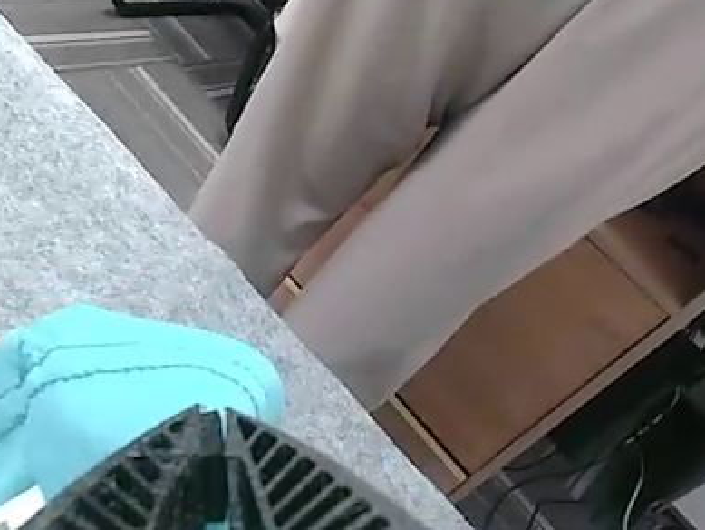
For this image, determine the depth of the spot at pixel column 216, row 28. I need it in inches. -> 50.6in
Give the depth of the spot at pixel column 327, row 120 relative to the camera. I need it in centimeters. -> 63.1cm
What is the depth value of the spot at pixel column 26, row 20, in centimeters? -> 107.2cm
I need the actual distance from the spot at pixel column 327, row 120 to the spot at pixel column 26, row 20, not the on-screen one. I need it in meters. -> 0.642m
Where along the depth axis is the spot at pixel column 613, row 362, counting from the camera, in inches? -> 31.6in
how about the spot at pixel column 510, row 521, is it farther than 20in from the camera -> yes
